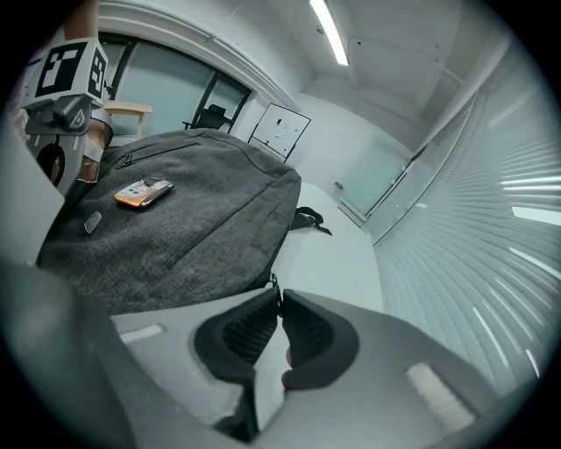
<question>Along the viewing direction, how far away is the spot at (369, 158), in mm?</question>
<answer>2241</answer>
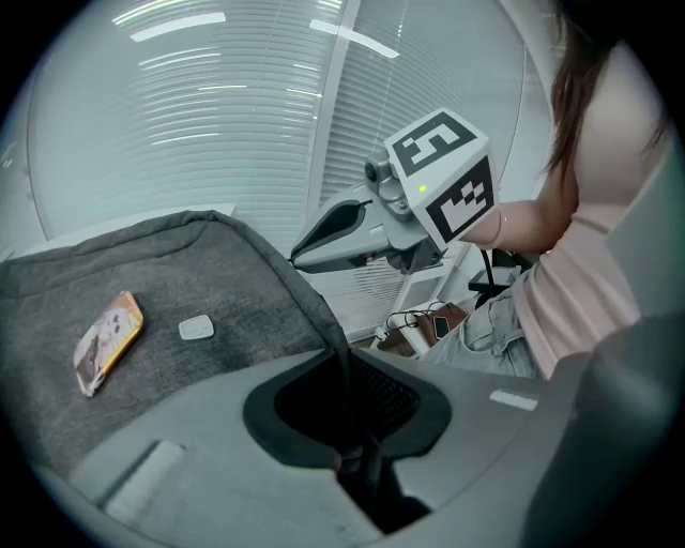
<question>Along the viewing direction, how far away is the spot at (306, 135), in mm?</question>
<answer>346</answer>
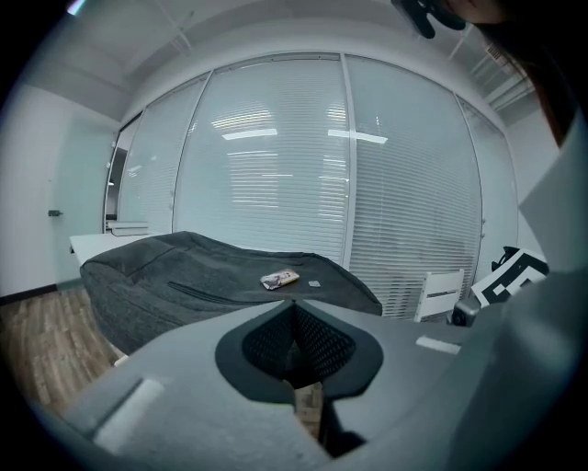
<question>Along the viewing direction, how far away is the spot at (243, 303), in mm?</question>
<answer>165</answer>
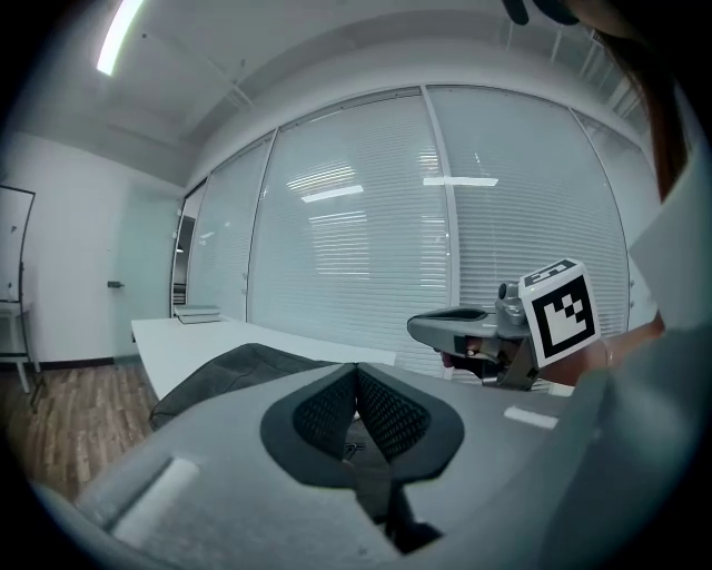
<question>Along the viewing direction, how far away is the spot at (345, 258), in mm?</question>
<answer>745</answer>
